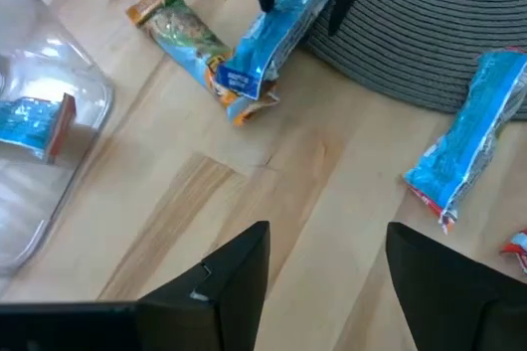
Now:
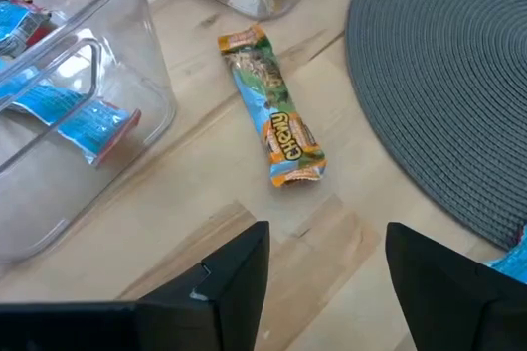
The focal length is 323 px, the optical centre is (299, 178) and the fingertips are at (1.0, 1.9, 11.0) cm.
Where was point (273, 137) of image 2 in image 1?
[218, 81]
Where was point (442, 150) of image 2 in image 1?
[373, 39]
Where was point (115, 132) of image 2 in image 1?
[54, 123]
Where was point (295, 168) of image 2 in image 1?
[251, 101]
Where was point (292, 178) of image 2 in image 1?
[250, 111]
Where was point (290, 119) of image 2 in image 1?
[226, 57]
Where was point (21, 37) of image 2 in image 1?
out of view
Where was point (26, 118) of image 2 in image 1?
out of view
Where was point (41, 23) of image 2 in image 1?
out of view
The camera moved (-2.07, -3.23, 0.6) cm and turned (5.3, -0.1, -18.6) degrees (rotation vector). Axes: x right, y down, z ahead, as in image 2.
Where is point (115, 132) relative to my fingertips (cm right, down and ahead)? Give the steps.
Match in image 1: (54, 123)
Lens distortion: small
With the camera's turn undone = (54, 123) rotated by (-5.3, 0.1, 18.6) degrees = (85, 80)
Parallax in y = 80 - 132 = -52 px
Pixels from centre = 80 - 178 = -98 px
Depth = (focal length * move down - pixels from centre * move ahead) / parallax = (323 * (-3.23) - (-98) * 0.6) / (-52) = (-1043.29 - (-58.8)) / (-52) = -984.49 / (-52) = 18.9 cm
Right of the camera = (x - centre x) * depth / focal length = (115 - 299) * 18.9 / 323 = -10.8 cm
Down from the camera = (y - centre y) * depth / focal length = (132 - 178) * 18.9 / 323 = -2.7 cm
From the fingertips = (right, down, depth) - fingertips = (-10.8, -2.7, 18.9) - (1.0, 1.9, 11.0) = (-11.8, -4.6, 7.9) cm
Would closing now pinch that exact spot? no
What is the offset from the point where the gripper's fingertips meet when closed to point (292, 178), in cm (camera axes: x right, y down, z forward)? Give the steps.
Match in image 1: (250, 111)
Lens distortion: small
With the camera's turn undone = (250, 111) rotated by (-5.3, 0.1, 18.6) degrees = (270, 129)
Parallax in y = 129 - 178 = -49 px
Pixels from centre = 129 - 178 = -49 px
Depth = (focal length * move down - pixels from centre * move ahead) / parallax = (323 * (-3.23) - (-49) * 0.6) / (-49) = (-1043.29 - (-29.4)) / (-49) = -1013.89 / (-49) = 20.7 cm
Right of the camera = (x - centre x) * depth / focal length = (292 - 299) * 20.7 / 323 = -0.4 cm
Down from the camera = (y - centre y) * depth / focal length = (178 - 178) * 20.7 / 323 = 0.0 cm
From the fingertips = (right, down, depth) - fingertips = (-0.4, 0.0, 20.7) - (1.0, 1.9, 11.0) = (-1.4, -1.9, 9.7) cm
Would closing now pinch that exact spot? no
